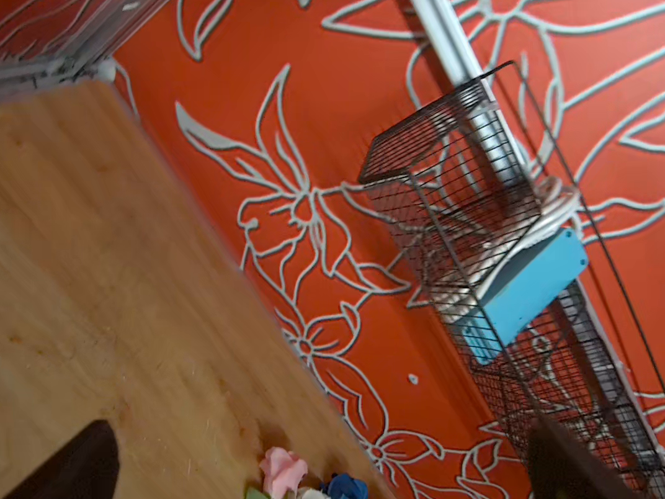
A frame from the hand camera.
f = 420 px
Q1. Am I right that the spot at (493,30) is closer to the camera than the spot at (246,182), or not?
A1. Yes

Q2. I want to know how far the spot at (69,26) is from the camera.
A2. I'd estimate 46.3 cm.

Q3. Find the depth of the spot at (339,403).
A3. Estimated at 73.9 cm.

